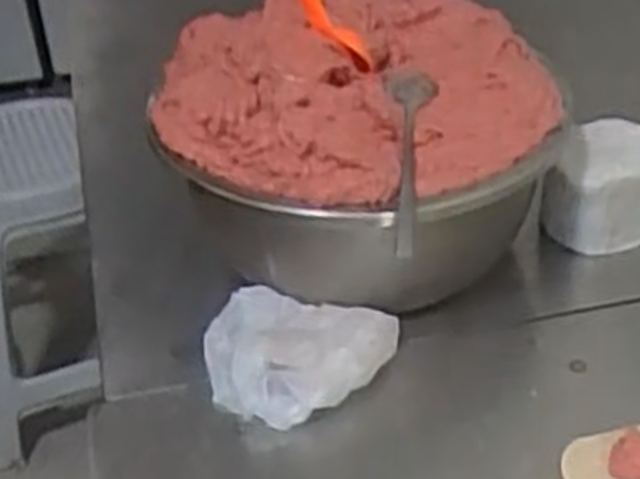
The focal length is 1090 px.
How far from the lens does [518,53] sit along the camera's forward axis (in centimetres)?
75.0

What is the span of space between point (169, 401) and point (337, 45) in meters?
0.27

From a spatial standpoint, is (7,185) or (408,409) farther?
(7,185)

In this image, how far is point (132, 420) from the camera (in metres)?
0.71

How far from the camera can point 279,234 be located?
0.70 m

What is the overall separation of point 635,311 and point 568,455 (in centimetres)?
14.5

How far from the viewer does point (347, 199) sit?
67.5 cm

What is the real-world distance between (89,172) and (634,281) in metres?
0.54

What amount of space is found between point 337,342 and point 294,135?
5.26 inches

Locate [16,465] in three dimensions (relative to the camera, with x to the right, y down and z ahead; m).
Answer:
(-0.471, 0.353, 1.704)

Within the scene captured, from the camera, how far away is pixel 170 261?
87.1 centimetres

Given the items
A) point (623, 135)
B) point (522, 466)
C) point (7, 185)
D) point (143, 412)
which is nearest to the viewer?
point (522, 466)

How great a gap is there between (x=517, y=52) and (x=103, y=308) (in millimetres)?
348

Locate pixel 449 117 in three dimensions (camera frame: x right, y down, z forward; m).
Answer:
(0.085, -0.080, 0.714)

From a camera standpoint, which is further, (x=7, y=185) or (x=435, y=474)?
(x=7, y=185)

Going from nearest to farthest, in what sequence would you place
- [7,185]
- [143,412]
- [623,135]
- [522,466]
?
[522,466]
[143,412]
[623,135]
[7,185]

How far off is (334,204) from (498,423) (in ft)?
0.56

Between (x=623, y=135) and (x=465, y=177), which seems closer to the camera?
(x=465, y=177)

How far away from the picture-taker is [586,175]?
0.78m

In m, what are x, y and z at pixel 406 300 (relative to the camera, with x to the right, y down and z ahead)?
(0.059, 0.041, 0.730)

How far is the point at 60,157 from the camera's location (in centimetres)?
158.8

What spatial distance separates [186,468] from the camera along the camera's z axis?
67.1 centimetres

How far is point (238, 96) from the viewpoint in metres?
0.73
